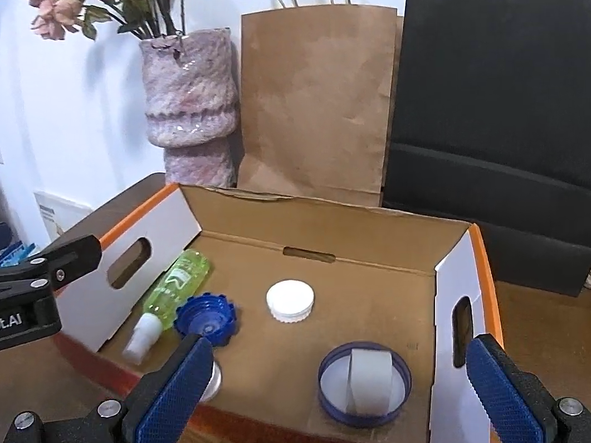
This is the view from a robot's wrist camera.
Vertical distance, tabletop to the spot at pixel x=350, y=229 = 1.8 inches
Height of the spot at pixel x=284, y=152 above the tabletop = 3.4 inches
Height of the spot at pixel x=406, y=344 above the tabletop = 0.0 inches
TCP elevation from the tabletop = 4.8 inches
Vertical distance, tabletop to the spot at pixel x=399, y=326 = 0.0 inches
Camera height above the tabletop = 8.8 inches
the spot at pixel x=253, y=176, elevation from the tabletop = 1.7 inches
